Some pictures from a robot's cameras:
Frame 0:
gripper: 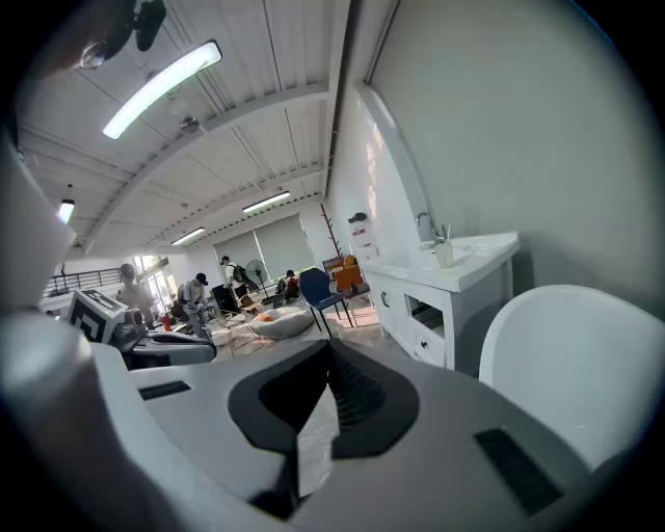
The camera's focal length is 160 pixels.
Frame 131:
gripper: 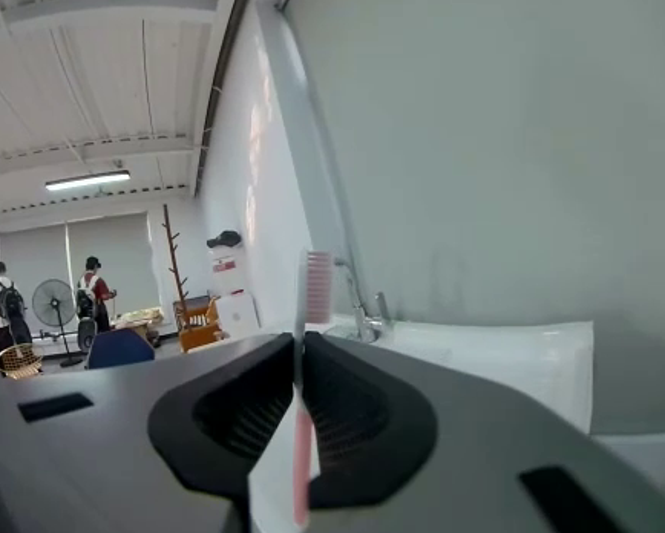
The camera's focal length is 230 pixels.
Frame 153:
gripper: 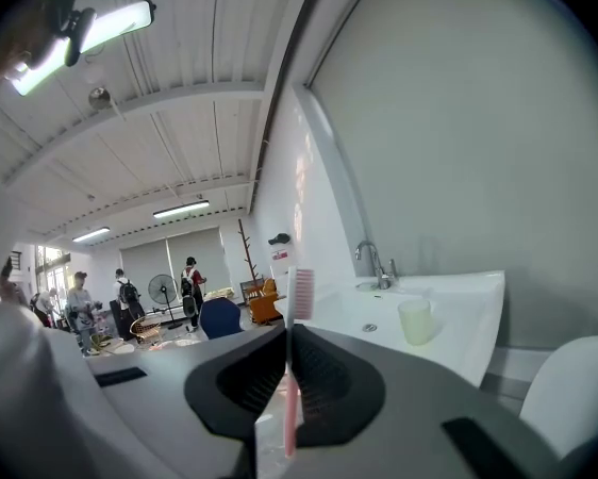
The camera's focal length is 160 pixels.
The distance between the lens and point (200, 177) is 2.72 metres.
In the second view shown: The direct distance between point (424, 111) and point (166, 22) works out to 1.98 metres.
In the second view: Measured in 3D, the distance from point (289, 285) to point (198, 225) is 3.60 metres.
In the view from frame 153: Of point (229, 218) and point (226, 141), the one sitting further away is point (229, 218).
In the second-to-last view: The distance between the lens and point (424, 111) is 0.57 metres.
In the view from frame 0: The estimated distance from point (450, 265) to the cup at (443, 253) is 0.06 metres.
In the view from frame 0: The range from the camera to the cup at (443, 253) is 0.59 metres.
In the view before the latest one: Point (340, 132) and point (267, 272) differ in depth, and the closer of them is point (340, 132).
